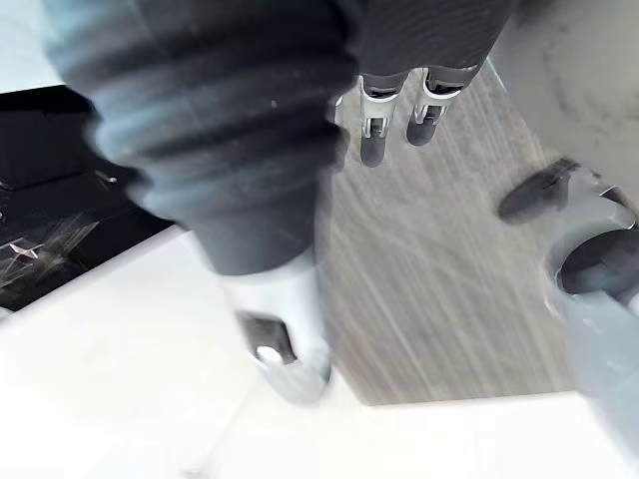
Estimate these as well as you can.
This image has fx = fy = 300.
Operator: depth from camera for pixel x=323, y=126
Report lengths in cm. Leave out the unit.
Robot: 5.4
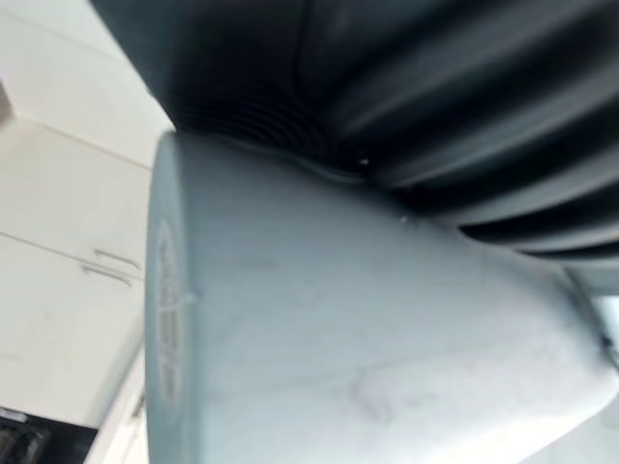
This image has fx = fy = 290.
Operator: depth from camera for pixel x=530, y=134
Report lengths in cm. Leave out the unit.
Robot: 5.7
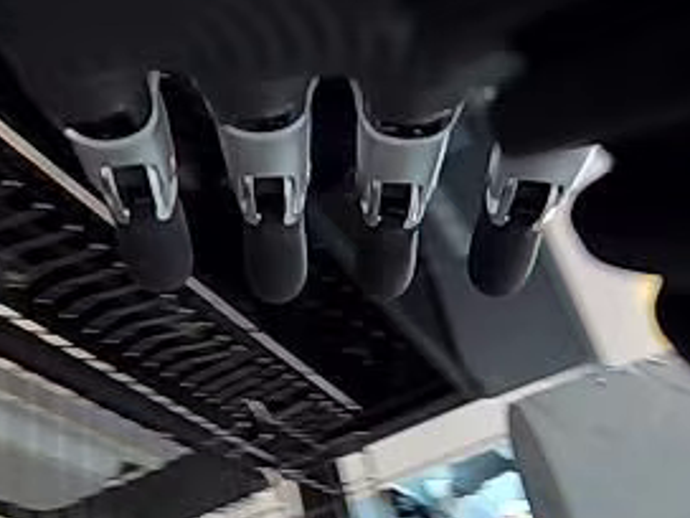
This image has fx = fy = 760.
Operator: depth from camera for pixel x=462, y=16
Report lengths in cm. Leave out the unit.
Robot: 6.9
